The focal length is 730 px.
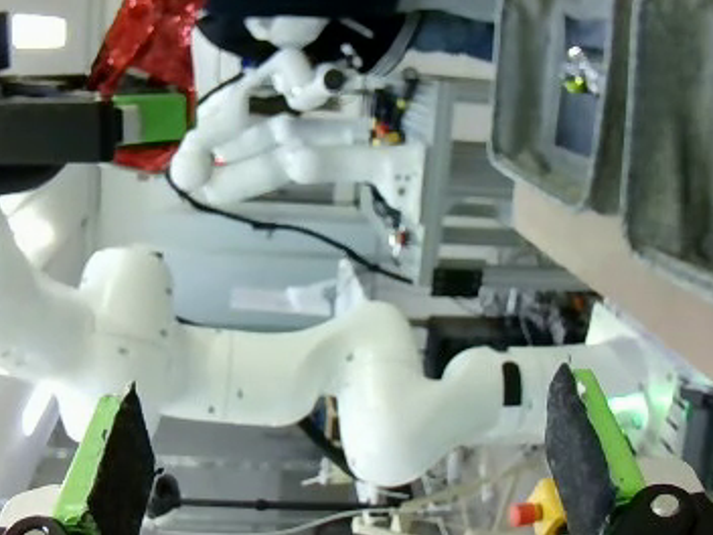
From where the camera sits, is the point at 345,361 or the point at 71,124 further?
the point at 345,361

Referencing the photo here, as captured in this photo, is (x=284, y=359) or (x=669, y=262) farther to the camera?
(x=284, y=359)

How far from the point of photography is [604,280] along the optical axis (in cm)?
77.4

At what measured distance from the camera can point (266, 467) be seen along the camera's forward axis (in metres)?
4.382

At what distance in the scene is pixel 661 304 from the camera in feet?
2.152

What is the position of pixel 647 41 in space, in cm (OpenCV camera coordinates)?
(22.9, -17.1, 53.2)

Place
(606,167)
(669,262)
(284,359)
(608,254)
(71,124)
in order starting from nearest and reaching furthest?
1. (71,124)
2. (669,262)
3. (606,167)
4. (608,254)
5. (284,359)

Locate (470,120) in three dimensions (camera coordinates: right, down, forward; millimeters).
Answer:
(497, -625, 3138)

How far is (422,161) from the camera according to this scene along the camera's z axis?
2.010 m

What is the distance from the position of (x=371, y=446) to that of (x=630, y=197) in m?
0.428

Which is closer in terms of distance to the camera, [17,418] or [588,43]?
[588,43]

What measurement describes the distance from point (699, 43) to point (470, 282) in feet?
5.446

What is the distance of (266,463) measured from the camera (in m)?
4.420

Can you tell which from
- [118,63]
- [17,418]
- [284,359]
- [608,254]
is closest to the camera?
[118,63]

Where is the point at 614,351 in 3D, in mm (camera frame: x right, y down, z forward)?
(342, 115, 947)

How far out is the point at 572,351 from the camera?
37.33 inches

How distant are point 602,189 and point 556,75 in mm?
280

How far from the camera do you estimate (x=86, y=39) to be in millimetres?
5580

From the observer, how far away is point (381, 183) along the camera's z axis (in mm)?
2153

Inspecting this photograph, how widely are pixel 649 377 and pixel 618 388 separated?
42 millimetres

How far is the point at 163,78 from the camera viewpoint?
0.336 metres

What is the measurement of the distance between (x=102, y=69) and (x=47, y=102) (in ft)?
0.177

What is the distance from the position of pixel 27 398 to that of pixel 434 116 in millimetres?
3328
